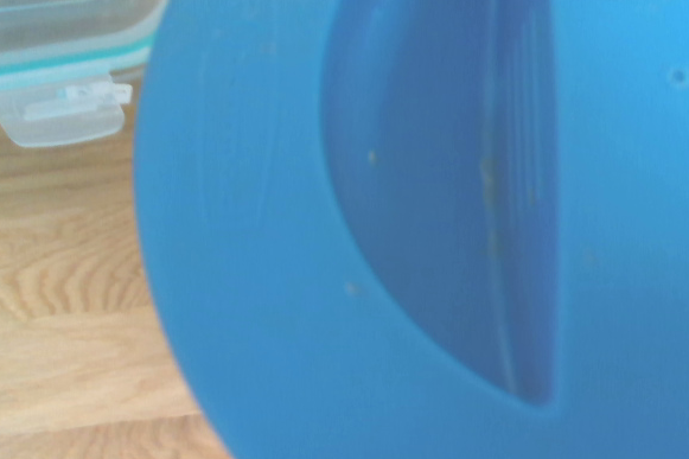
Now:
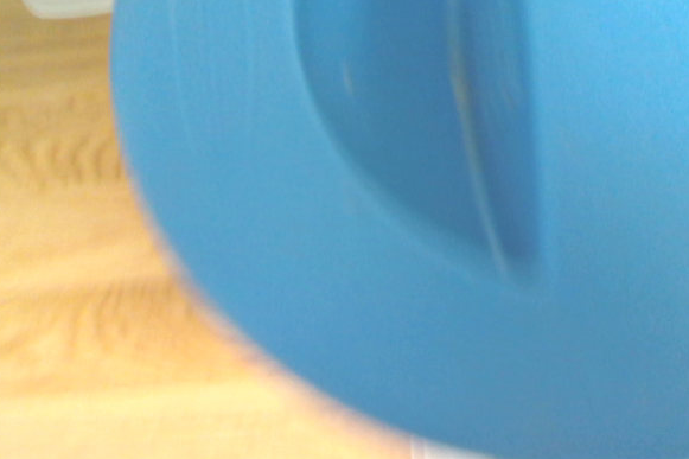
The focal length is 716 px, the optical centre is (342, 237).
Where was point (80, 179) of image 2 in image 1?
[67, 308]
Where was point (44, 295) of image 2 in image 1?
[27, 439]
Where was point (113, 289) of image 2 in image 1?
[100, 432]
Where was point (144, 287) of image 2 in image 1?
[133, 429]
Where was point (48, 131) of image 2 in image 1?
[36, 258]
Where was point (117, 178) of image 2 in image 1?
[105, 309]
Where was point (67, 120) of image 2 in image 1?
[56, 246]
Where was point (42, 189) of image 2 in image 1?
[28, 321]
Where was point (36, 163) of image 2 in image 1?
[22, 293]
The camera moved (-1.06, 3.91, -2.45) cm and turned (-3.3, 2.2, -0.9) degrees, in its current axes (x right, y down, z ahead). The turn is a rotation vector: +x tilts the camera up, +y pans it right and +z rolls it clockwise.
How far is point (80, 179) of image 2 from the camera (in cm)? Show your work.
In image 1: (67, 308)
Lens distortion: small
Without the rotation = (67, 308) rotated by (3.3, -2.2, 0.9) degrees = (35, 263)
Shift in y = 263 - 179 = 84 px
Pixels from centre = 263 - 237 = 26 px
Depth = (focal length * move down - pixels from centre * move ahead) / shift = (716 * 3.91 - 26 * (-2.45)) / 84 = (2799.56 - (-63.7)) / 84 = 2863.26 / 84 = 34.1 cm
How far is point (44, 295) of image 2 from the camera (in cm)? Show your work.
In image 1: (27, 439)
Lens distortion: small
Without the rotation = (27, 439) rotated by (3.3, -2.2, 0.9) degrees = (-4, 393)
Shift in y = 393 - 295 = 98 px
Pixels from centre = 393 - 237 = 156 px
Depth = (focal length * move down - pixels from centre * move ahead) / shift = (716 * 3.91 - 156 * (-2.45)) / 98 = (2799.56 - (-382.2)) / 98 = 3181.76 / 98 = 32.5 cm
